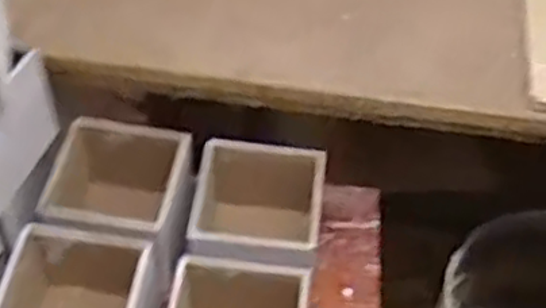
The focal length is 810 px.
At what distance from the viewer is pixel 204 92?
0.747 m

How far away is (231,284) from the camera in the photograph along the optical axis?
0.774 m

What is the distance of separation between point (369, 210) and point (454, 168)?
52.6 cm

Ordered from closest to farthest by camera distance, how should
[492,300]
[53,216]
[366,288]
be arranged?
[53,216], [366,288], [492,300]

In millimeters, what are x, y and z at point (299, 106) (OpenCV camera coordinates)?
(24, -44, 744)

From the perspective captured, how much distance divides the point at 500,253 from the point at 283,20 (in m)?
0.578

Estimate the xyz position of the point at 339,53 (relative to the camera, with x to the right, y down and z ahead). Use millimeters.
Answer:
(62, -93, 755)

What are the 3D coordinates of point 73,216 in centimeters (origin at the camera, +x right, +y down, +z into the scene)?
(-17.5, 5.5, 72.0)

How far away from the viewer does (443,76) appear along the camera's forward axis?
0.740 metres

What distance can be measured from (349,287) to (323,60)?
0.229 metres

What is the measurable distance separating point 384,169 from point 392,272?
181mm

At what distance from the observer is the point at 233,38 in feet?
2.443

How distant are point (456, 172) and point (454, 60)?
0.627 metres

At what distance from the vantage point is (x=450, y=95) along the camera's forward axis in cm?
72.6

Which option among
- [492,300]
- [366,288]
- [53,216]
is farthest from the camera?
[492,300]

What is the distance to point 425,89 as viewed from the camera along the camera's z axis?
731 mm

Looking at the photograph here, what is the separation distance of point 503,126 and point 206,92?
272 millimetres

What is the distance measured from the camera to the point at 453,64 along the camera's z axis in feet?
2.468

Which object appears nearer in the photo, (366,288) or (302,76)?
(302,76)

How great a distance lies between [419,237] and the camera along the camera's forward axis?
1279 mm

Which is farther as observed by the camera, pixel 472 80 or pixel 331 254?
pixel 331 254

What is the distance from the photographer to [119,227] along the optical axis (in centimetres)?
71.7

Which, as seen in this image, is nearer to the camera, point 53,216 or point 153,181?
point 53,216
